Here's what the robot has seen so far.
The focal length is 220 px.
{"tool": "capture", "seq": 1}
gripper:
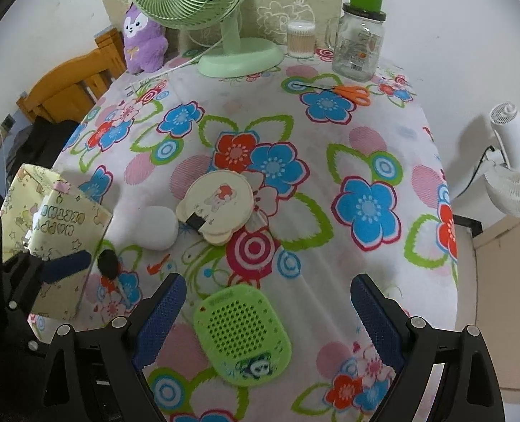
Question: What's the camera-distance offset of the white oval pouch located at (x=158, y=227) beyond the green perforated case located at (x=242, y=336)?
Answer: 41 millimetres

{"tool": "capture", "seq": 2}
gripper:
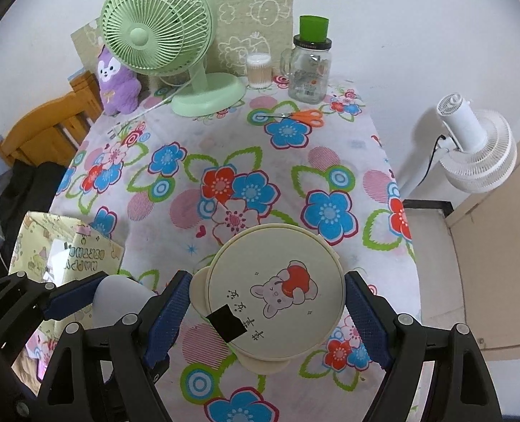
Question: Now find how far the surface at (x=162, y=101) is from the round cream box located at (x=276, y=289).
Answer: 522 millimetres

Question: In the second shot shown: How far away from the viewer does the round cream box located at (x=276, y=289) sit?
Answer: 107 millimetres

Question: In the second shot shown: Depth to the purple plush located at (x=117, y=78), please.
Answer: 381 millimetres

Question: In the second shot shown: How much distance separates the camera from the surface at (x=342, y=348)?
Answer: 209 millimetres

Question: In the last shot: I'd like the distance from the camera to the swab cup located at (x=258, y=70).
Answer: 416 millimetres

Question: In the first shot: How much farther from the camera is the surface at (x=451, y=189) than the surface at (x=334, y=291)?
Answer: 303 millimetres

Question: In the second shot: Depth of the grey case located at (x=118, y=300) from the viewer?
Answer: 105 millimetres

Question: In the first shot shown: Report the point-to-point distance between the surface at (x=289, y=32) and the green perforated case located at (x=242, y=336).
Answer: 483 millimetres

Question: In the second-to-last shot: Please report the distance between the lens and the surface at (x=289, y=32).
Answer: 320 millimetres

